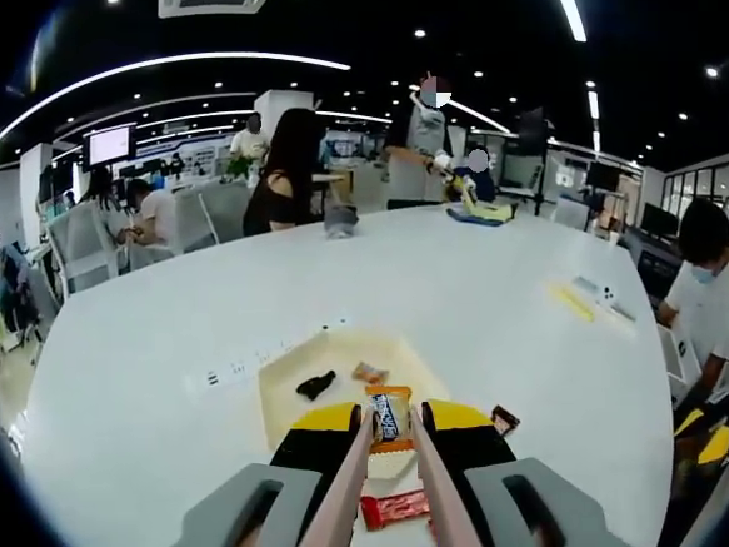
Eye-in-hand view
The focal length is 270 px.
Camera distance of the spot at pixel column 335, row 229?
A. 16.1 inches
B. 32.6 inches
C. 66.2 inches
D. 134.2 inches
B. 32.6 inches

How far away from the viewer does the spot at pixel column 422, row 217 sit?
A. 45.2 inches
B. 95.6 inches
A. 45.2 inches

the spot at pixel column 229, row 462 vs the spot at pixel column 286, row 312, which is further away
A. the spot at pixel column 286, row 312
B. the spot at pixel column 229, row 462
A. the spot at pixel column 286, row 312

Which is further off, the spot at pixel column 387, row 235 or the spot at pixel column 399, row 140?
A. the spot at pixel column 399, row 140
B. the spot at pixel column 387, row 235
A. the spot at pixel column 399, row 140

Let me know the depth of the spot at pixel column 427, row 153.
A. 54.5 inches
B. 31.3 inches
A. 54.5 inches

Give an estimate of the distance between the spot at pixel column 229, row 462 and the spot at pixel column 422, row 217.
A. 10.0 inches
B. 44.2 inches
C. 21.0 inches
B. 44.2 inches

